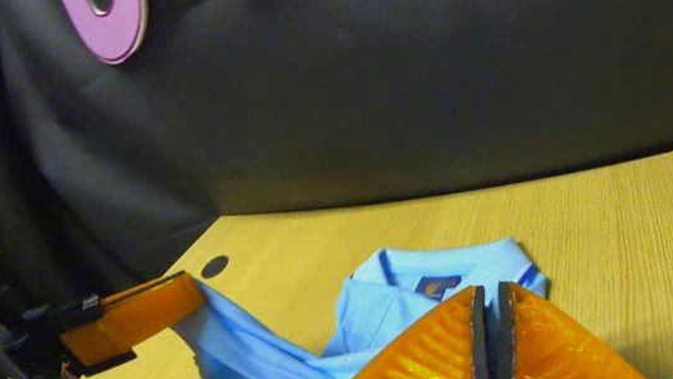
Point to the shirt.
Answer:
(262,364)

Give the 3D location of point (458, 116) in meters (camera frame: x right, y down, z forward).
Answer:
(0.117, -0.079, 0.368)

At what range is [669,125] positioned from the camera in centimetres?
27.9

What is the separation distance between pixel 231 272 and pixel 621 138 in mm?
539

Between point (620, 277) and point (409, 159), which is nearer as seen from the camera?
point (620, 277)

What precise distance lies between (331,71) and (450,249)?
0.753 feet

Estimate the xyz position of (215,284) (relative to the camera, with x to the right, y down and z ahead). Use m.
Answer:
(-0.189, 0.162, 0.569)

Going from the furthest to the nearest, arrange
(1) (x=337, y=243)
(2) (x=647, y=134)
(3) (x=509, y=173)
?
1. (1) (x=337, y=243)
2. (3) (x=509, y=173)
3. (2) (x=647, y=134)

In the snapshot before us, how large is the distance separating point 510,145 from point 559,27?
0.147 meters

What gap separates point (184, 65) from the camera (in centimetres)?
44.8

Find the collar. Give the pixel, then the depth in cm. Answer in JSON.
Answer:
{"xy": [440, 269], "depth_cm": 37.1}

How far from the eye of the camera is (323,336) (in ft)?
1.230

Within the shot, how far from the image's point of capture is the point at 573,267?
277mm

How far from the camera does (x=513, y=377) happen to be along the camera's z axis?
0.086m

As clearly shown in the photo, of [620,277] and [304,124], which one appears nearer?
[620,277]

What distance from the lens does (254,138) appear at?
1.632ft

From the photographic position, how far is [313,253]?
1.679ft

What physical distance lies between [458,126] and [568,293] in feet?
0.683

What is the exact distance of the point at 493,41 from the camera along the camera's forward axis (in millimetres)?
300
